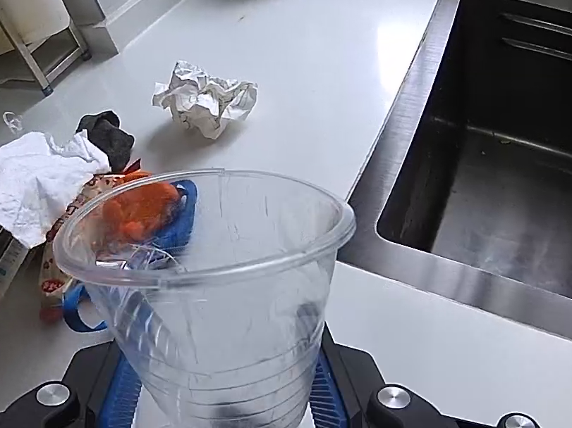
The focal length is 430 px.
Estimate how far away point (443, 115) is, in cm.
34.6
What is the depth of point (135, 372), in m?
0.102
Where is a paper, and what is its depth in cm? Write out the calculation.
Pixel: (202, 101)
Endpoints: (195, 127), (211, 76)
Apparent span = √((211 - 195)² + (127 - 76)²) = 53 px
Actual span ≈ 3.9 cm
Distance = focal length × actual span / apparent span = 430 × 3.9 / 53 = 31.6 cm
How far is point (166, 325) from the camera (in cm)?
8.3
